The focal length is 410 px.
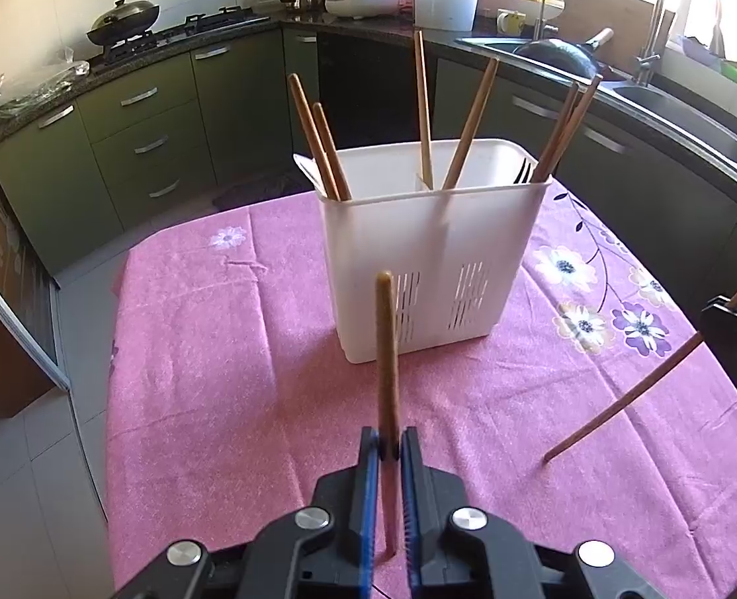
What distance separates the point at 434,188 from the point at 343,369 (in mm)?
158

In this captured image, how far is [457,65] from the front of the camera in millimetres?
895

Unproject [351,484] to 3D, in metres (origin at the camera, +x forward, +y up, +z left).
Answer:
(0.092, -0.045, 0.004)

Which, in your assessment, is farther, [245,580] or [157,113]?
[157,113]

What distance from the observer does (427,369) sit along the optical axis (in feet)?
1.060

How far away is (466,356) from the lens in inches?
13.07

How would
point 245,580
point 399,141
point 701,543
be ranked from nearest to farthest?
point 245,580
point 701,543
point 399,141

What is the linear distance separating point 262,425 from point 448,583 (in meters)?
0.252

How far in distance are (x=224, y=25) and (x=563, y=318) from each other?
179.2cm

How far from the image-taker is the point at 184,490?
0.252m

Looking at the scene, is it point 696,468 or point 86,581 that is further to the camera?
point 86,581

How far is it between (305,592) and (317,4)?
6.978 ft

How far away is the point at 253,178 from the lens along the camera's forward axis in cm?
186.2

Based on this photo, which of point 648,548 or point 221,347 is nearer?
point 648,548

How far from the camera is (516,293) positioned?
0.382 meters

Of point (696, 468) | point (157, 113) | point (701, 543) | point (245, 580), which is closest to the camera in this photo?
point (245, 580)

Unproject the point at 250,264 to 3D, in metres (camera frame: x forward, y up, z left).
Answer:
(0.415, 0.038, 0.124)

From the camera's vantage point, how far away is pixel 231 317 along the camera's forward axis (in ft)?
1.200

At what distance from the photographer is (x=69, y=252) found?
1.409m

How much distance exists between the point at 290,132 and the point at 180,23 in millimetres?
845

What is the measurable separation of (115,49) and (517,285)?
1.825 meters

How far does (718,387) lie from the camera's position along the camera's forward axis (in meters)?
0.296

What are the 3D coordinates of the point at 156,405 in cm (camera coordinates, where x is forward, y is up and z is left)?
(30.1, -8.5, 17.9)
